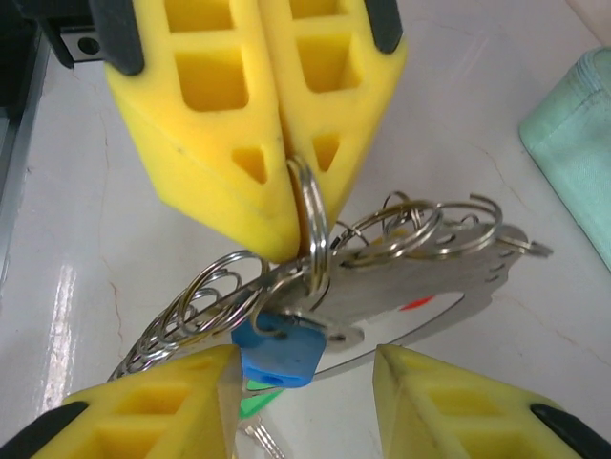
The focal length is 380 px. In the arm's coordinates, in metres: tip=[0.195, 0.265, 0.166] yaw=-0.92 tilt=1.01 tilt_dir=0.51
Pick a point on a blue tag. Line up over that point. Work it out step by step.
Blue tag: pixel (277, 351)
Going straight down, the gripper lands at: (307, 365)
Error right in the image ≈ -0.008 m
Error up in the image ≈ 0.003 m
Image right, in the arm's axes = (cos(yaw), sin(yaw)) = (cos(-0.92), sin(-0.92)) = (0.606, -0.796)
Image up, in the arm's axes = (-sin(yaw), cos(yaw)) = (0.796, 0.606)
Move = error right × image right + error up × image up = -0.008 × (0.606, -0.796) + 0.003 × (0.796, 0.606) = (-0.002, 0.008) m
New position = tip + move = (0.195, 0.265) + (-0.002, 0.008) = (0.193, 0.273) m
Length of the move = √((-0.002)² + 0.008²) = 0.008 m
Already lined up (within 0.02 m)? 0.008 < 0.02, so yes
